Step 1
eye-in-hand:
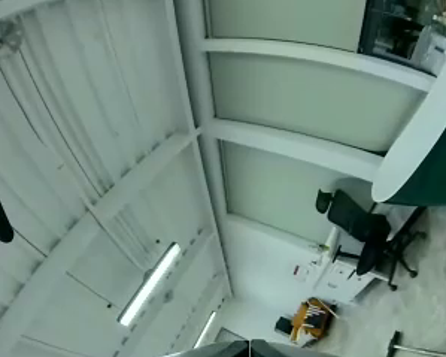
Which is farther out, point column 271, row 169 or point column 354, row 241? Point column 271, row 169 is the more distant one.
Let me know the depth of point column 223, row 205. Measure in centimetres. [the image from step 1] Around 372 centimetres.
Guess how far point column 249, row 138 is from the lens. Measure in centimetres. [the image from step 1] About 261 centimetres.
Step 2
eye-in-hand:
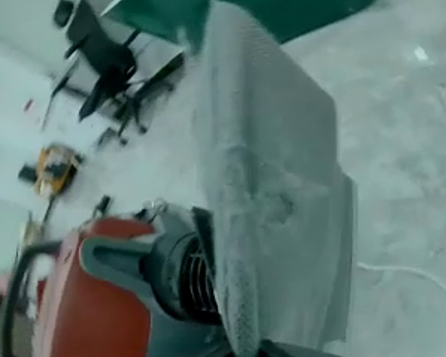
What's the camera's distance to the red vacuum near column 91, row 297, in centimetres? Somewhere near 12 centimetres.
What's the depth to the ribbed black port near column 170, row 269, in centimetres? It's about 12 centimetres away.
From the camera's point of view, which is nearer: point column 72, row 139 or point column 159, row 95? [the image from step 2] The closer one is point column 159, row 95.
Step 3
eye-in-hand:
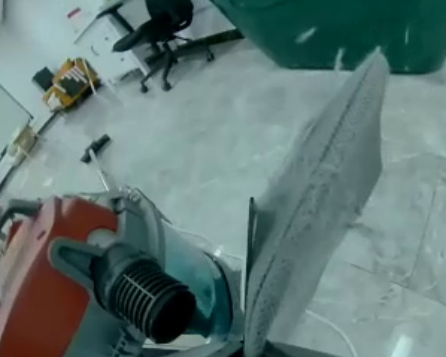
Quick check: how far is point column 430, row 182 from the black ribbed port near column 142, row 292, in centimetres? Just about 66 centimetres.
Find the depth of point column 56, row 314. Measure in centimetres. Close to 16 centimetres.
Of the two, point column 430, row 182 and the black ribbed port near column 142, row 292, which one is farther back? point column 430, row 182
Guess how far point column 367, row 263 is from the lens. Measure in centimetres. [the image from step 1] Maybe 179 centimetres.
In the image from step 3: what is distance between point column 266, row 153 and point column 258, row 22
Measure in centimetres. It comes to 64 centimetres.
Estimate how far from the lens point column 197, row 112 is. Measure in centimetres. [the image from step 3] 119 centimetres or so.
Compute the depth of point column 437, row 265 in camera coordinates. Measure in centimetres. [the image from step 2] I'd estimate 28 centimetres.
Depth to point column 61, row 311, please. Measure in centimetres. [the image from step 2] Estimated at 11 centimetres.
